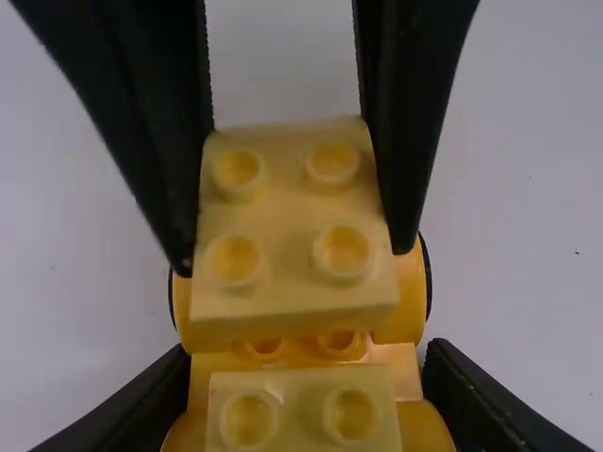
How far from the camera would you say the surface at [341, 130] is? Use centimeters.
roughly 6.9 cm
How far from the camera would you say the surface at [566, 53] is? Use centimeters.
roughly 15.5 cm
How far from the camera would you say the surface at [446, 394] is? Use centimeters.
roughly 6.5 cm
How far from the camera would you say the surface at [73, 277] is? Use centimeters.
roughly 11.3 cm
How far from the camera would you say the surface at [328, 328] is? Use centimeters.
roughly 6.1 cm
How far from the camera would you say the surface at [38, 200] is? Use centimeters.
roughly 12.6 cm
